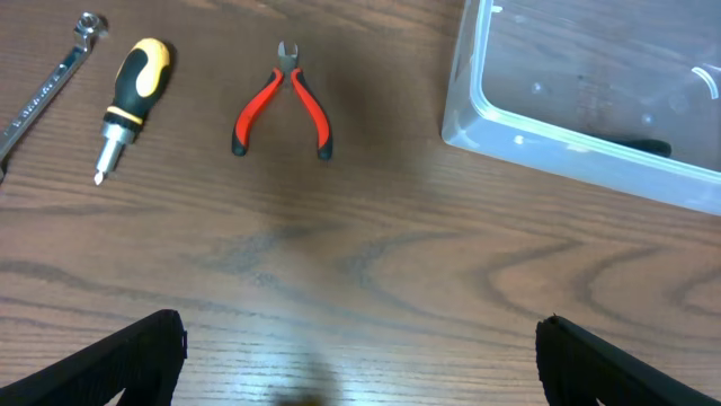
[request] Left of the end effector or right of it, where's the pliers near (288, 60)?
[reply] Left.
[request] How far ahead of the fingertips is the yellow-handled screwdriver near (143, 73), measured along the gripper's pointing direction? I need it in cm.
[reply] Around 22.0 centimeters to go.
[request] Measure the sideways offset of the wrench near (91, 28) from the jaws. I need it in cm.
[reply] Approximately 22.1 centimeters to the left.
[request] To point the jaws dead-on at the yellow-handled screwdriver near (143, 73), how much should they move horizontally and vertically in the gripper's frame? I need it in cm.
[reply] Go 16.7 centimeters to the left and 3.9 centimeters up.
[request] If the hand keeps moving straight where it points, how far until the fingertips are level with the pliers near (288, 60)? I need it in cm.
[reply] About 27.1 centimeters, forward only.
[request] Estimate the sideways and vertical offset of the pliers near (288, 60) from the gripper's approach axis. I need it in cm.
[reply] The in-plane displacement from the gripper axis to the pliers near (288, 60) amounts to 6.5 centimeters to the left and 4.4 centimeters up.
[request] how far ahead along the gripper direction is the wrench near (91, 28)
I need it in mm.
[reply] Close to 255 millimeters.
